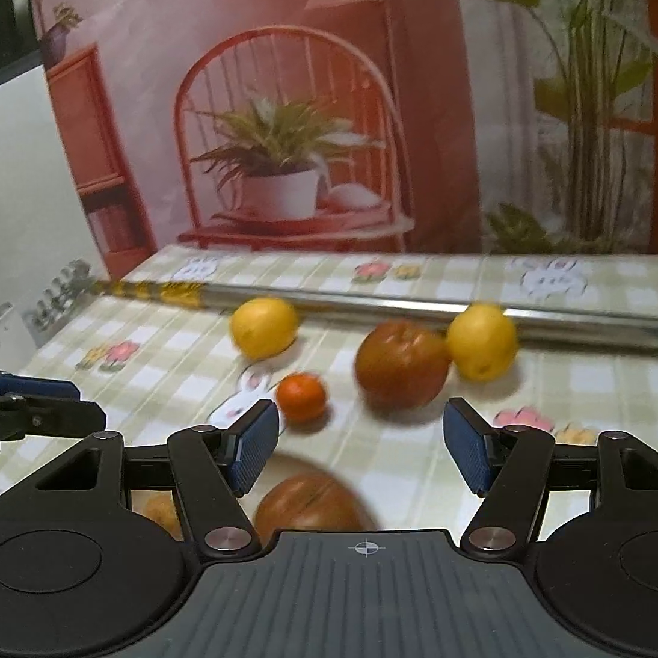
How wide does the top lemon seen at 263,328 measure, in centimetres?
It measures about 6.2 cm.
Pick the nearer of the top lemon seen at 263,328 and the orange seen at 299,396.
The orange is closer.
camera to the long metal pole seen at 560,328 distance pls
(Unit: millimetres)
About 346 mm from the camera.
